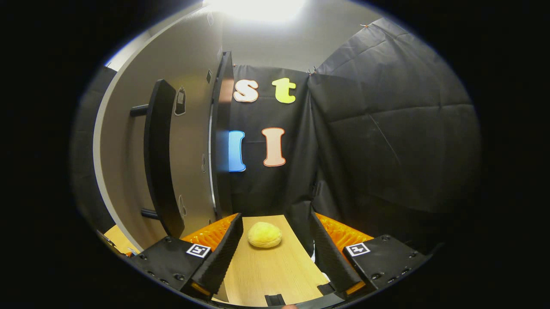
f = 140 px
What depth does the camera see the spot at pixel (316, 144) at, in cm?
94.4 cm.

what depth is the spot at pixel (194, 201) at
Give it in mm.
228 mm.

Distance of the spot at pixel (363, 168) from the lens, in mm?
490 mm.

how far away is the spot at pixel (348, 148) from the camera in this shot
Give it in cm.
58.8 cm.

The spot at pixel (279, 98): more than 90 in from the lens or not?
No.

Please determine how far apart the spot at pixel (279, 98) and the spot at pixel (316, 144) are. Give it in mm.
466 mm.

